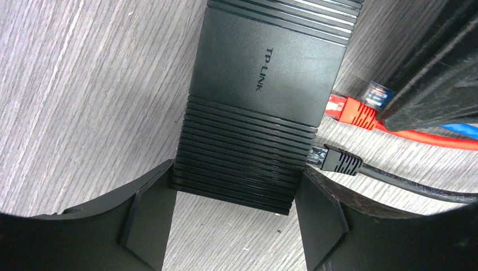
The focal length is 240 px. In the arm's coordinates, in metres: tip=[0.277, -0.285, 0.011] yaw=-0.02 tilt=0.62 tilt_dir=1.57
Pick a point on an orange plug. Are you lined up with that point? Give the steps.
Orange plug: pixel (352, 110)
Where the gripper would land if lowered straight down: (233, 166)
Offset right in the picture ≈ 0.062 m
Offset up in the picture ≈ 0.036 m
Picture right, in the arm's axes = (cos(yaw), sin(yaw)) = (cos(-0.02), sin(-0.02)) = (1.000, -0.020)
Picture up, in the arm's axes = (-sin(yaw), cos(yaw)) = (0.020, 1.000)
Move = offset right × picture right + offset up × picture up = 0.062 × (1.000, -0.020) + 0.036 × (0.020, 1.000) = (0.063, 0.035) m
Goal = tip + move = (0.277, -0.285) + (0.063, 0.035) = (0.340, -0.250) m
Distance to move = √(0.063² + 0.035²) = 0.072 m
Lined up (within 0.02 m)? 0.072 ≥ 0.02, so no
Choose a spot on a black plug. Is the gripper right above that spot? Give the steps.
Black plug: pixel (337, 160)
Where the gripper would land if lowered straight down: (233, 166)
Offset right in the picture ≈ 0.057 m
Offset up in the picture ≈ 0.009 m
Picture right, in the arm's axes = (cos(yaw), sin(yaw)) = (cos(-0.02), sin(-0.02)) = (1.000, -0.020)
Picture up, in the arm's axes = (-sin(yaw), cos(yaw)) = (0.020, 1.000)
Move = offset right × picture right + offset up × picture up = 0.057 × (1.000, -0.020) + 0.009 × (0.020, 1.000) = (0.057, 0.008) m
Goal = tip + move = (0.277, -0.285) + (0.057, 0.008) = (0.334, -0.277) m
Distance to move = √(0.057² + 0.008²) = 0.058 m
Lined up (within 0.02 m)? 0.058 ≥ 0.02, so no
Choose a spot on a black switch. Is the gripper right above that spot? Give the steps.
Black switch: pixel (248, 113)
Where the gripper would land if lowered straight down: (233, 166)
Offset right in the picture ≈ 0.008 m
Offset up in the picture ≈ 0.036 m
Picture right, in the arm's axes = (cos(yaw), sin(yaw)) = (cos(-0.02), sin(-0.02)) = (1.000, -0.020)
Picture up, in the arm's axes = (-sin(yaw), cos(yaw)) = (0.020, 1.000)
Move = offset right × picture right + offset up × picture up = 0.008 × (1.000, -0.020) + 0.036 × (0.020, 1.000) = (0.009, 0.036) m
Goal = tip + move = (0.277, -0.285) + (0.009, 0.036) = (0.286, -0.249) m
Distance to move = √(0.009² + 0.036²) = 0.037 m
Lined up (within 0.02 m)? 0.037 ≥ 0.02, so no
